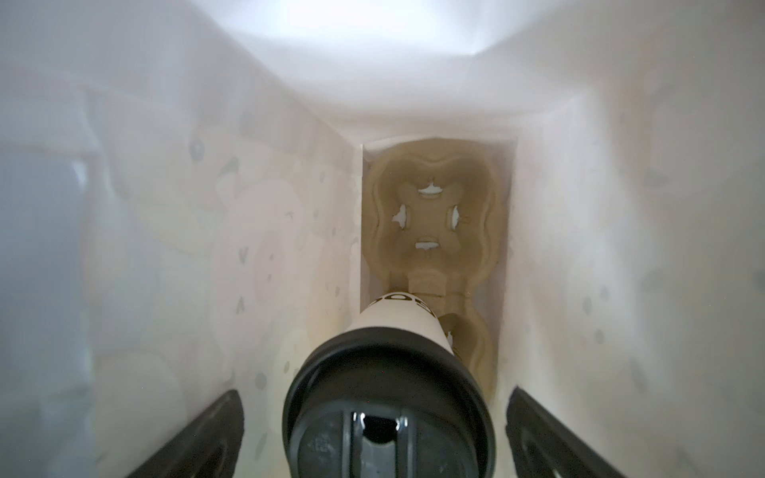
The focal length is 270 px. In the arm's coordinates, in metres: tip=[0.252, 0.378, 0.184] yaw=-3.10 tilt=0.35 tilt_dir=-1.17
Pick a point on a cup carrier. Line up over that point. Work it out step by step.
Cup carrier: at (434, 215)
Where the gripper would land: (372, 406)
Error right in the picture ≈ 0.033 m
Error up in the picture ≈ 0.061 m
Picture right, in the arm's axes = (cos(yaw), sin(yaw)) = (cos(-3.10), sin(-3.10)) = (-0.999, -0.042)
Picture up, in the arm's axes = (-sin(yaw), cos(yaw)) = (0.042, -0.999)
Move = error right · picture right + error up · picture up = 0.033 · (-0.999, -0.042) + 0.061 · (0.042, -0.999) = (-0.030, -0.062) m
Target = tip + move = (0.252, 0.378) + (-0.030, -0.062) = (0.222, 0.316) m
Length of the move = √((-0.030)² + (-0.062)²) = 0.069 m
Lined up before the move (within 0.02 m)? 0.069 ≥ 0.02, so no
